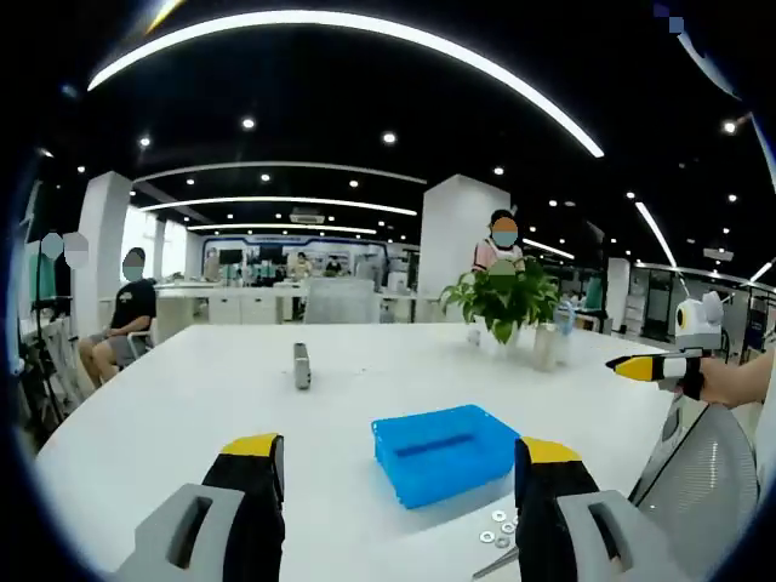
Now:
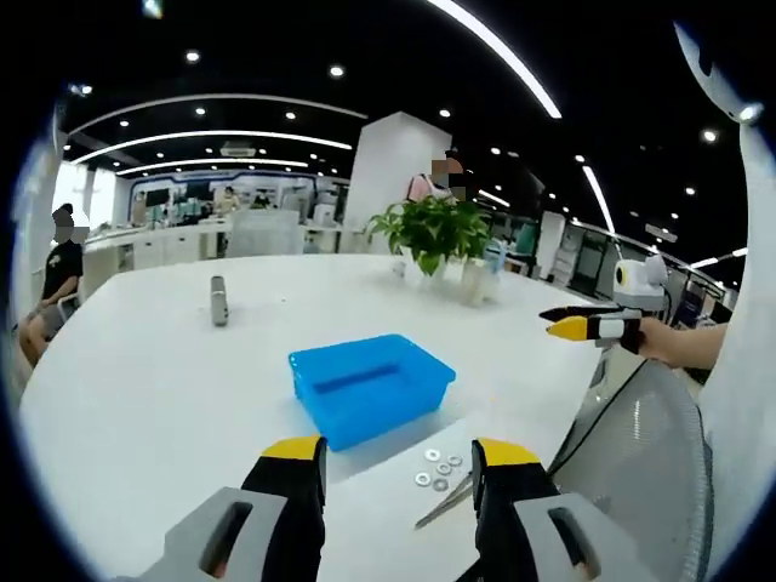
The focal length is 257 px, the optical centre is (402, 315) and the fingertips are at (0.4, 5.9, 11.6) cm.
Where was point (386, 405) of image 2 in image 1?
[460, 470]
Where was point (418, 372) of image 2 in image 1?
[492, 440]
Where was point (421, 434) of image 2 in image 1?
[490, 497]
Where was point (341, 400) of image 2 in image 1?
[419, 464]
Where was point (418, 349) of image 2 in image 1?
[493, 419]
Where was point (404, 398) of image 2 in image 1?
[477, 464]
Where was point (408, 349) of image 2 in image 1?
[483, 419]
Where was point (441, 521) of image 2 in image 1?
[498, 574]
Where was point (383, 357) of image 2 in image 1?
[460, 426]
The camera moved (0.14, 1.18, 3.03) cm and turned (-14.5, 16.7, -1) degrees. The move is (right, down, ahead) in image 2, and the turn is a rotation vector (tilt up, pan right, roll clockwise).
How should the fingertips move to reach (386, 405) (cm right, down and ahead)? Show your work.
Match in image 1: (460, 470)
Lens distortion: too large to triangulate
Estimated depth ≈ 23.1 cm
Right of the camera ≈ -1.5 cm
Down from the camera ≈ 8.5 cm
Offset = (right, down, depth) - fingertips = (-1.5, 8.5, 23.1) - (0.4, 5.9, 11.6) = (-1.9, 2.6, 11.5) cm
Between the fingers? no
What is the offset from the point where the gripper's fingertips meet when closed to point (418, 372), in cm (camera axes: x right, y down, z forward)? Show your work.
Match in image 1: (492, 440)
Lens distortion: too large to triangulate
Estimated depth ≈ 34.2 cm
Right of the camera ≈ 2.3 cm
Down from the camera ≈ 7.8 cm
Offset = (right, down, depth) - fingertips = (2.3, 7.8, 34.2) - (0.4, 5.9, 11.6) = (1.9, 1.9, 22.6) cm
Between the fingers? no
